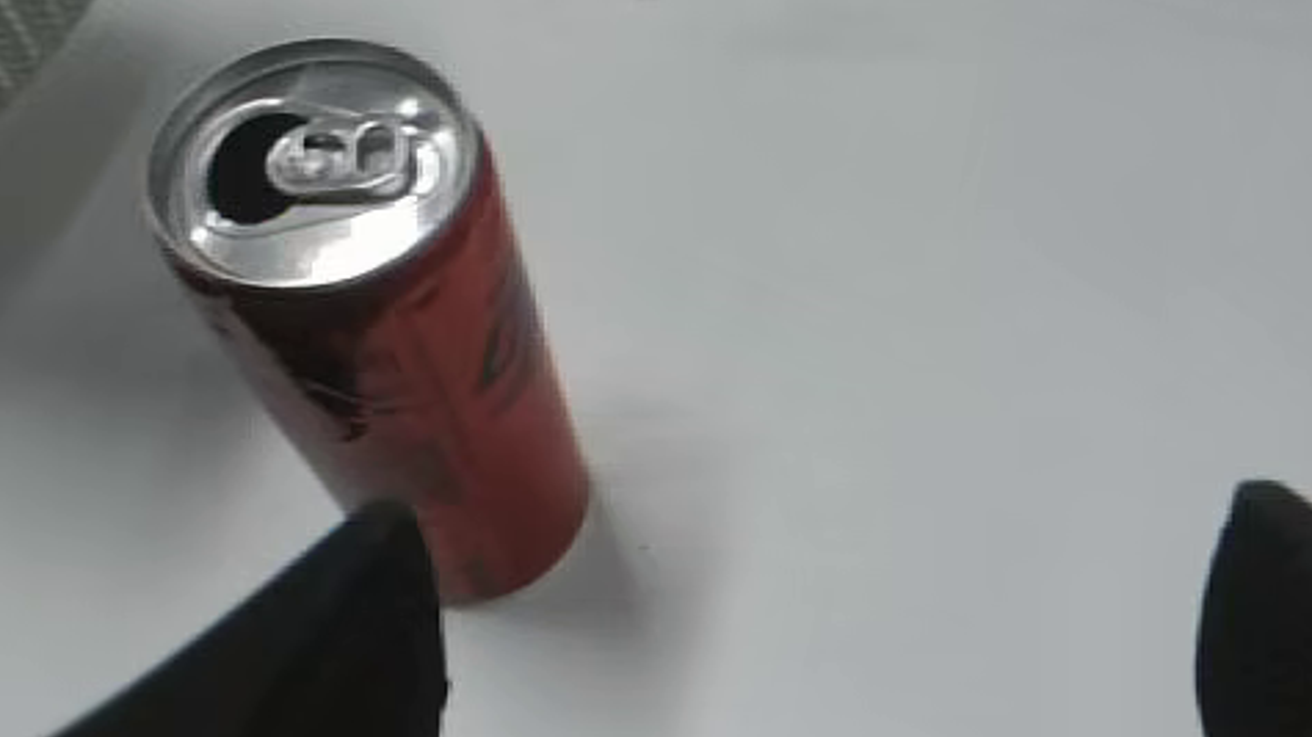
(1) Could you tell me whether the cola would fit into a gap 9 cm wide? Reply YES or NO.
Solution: YES.
